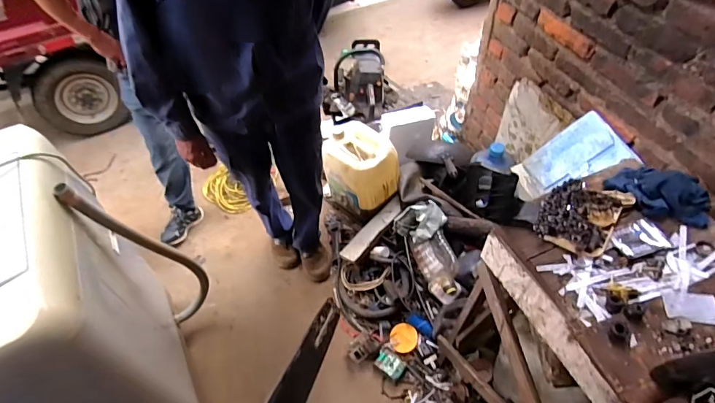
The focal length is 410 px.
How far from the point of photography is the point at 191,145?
3.466 ft

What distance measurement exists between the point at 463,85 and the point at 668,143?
1086mm

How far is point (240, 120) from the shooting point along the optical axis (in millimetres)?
1040

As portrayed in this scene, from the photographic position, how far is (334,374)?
137.3 cm

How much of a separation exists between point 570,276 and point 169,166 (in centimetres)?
162.3

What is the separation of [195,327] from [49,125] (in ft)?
5.636

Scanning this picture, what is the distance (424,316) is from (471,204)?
78.3 centimetres

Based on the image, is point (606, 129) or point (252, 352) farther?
point (252, 352)

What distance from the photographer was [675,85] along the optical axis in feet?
3.370

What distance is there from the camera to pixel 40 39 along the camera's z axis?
6.884 ft

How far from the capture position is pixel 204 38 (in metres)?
0.879

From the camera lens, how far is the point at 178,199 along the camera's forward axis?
191.5 cm

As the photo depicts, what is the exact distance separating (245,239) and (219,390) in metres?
0.631

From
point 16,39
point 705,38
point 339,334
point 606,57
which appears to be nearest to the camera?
point 705,38

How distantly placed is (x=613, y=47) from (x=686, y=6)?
0.668ft

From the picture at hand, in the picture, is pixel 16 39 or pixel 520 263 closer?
pixel 520 263

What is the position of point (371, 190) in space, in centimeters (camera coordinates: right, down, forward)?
(5.6, -4.4, 162.3)

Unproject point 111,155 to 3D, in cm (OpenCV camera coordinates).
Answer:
(-146.4, -27.5, 246.1)

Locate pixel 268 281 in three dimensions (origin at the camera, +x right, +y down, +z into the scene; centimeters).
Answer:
(-35.4, 31.9, 165.4)

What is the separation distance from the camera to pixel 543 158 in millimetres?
1346

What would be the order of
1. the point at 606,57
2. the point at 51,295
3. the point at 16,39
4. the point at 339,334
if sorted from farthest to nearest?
the point at 16,39, the point at 339,334, the point at 606,57, the point at 51,295

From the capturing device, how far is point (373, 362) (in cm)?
142.0

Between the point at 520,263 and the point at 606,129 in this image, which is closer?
the point at 520,263
